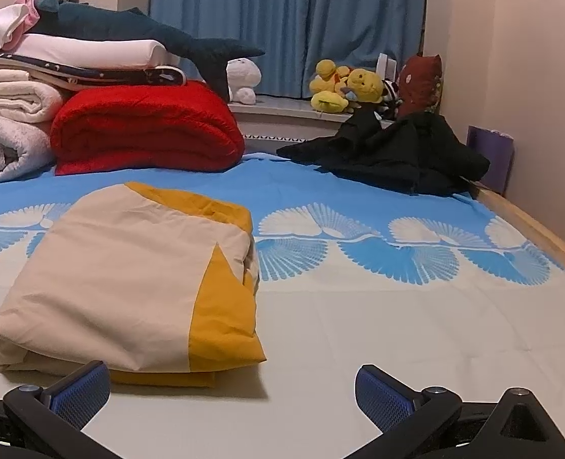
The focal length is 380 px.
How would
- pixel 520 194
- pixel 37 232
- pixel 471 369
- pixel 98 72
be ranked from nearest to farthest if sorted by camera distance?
pixel 471 369 → pixel 37 232 → pixel 98 72 → pixel 520 194

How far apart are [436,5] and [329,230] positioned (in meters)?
1.52

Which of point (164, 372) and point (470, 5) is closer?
point (164, 372)

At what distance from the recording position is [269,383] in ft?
1.25

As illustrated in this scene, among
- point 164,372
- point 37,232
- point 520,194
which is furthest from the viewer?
point 520,194

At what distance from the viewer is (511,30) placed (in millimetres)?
1339

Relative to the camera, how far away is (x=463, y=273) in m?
0.68

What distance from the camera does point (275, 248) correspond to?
0.69 m

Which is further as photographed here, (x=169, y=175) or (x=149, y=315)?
(x=169, y=175)

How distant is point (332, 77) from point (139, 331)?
1639 millimetres

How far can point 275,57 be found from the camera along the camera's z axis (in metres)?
2.07

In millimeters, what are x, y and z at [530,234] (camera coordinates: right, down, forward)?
(690, -10, 884)

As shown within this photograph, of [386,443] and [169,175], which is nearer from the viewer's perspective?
[386,443]

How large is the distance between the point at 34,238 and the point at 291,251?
1.634 feet

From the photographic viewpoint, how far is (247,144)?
1438 millimetres

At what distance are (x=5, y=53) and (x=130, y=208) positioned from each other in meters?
0.91

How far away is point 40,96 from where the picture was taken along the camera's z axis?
93.0cm

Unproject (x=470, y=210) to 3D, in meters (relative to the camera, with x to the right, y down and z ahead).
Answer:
(0.568, -0.072, 1.042)

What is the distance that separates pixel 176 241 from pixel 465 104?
1.64 meters

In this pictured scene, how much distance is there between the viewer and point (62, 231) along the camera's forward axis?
0.47m

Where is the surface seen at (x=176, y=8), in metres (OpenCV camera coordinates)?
(-0.553, -1.293, 1.847)

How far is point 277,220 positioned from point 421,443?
2.446 ft

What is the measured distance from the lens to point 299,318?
498 mm
